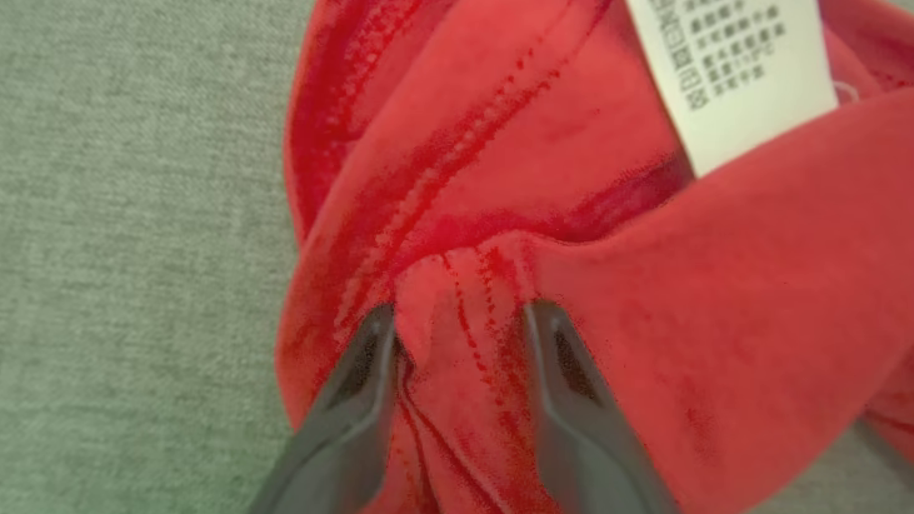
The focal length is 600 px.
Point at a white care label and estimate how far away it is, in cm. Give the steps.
Pixel: (723, 6)
Edge pixels: (653, 77), (817, 5)
Size in pixels = √((817 - 653)² + (77 - 5)²) = 179 px
True size ≈ 3.0 cm
Distance = focal length · true size / size in pixels = 600 · 3.0 / 179 = 10.1 cm
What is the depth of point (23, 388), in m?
0.094
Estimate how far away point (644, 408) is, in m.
0.102
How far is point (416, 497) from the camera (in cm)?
10.0
